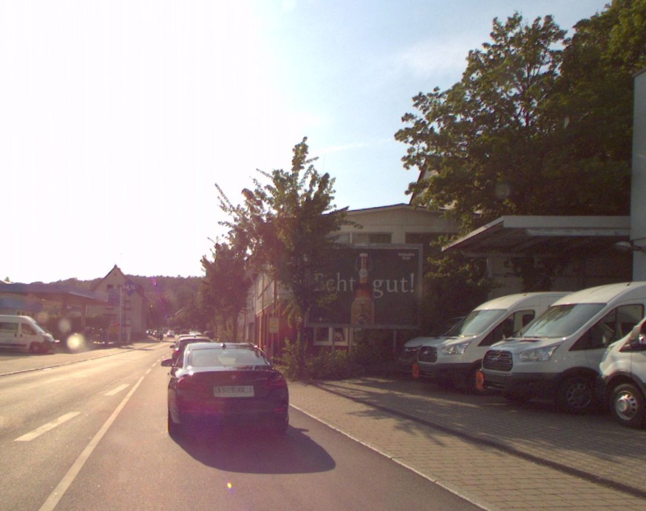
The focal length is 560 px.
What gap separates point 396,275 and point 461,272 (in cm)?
204

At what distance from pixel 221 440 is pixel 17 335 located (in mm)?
31144

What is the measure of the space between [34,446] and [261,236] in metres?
10.8

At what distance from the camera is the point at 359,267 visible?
2014 centimetres

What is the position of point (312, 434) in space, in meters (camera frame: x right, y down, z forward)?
(-0.19, 2.59, 8.31)

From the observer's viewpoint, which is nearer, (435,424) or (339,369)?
(435,424)

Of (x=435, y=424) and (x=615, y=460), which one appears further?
(x=435, y=424)

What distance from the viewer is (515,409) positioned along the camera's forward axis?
1159 cm

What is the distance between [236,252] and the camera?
120ft

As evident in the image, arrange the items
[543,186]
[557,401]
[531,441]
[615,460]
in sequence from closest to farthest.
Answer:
[615,460] → [531,441] → [557,401] → [543,186]

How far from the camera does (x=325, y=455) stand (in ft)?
22.8

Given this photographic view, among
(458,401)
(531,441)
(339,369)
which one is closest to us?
(531,441)

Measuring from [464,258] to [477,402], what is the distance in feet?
34.0

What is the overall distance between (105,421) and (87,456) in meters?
2.71

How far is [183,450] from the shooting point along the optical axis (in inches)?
270

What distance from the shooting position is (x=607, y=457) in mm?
7501

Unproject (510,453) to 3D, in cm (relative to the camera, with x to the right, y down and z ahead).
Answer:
(218, 241, 748)

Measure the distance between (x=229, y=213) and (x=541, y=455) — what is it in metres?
13.0

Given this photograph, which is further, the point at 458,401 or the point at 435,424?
the point at 458,401

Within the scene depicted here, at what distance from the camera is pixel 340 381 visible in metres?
17.4

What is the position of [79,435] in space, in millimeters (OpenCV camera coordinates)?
(-3587, 2617, 7555)

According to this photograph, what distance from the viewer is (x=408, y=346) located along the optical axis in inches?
703

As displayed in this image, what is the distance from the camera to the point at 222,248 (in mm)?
35246
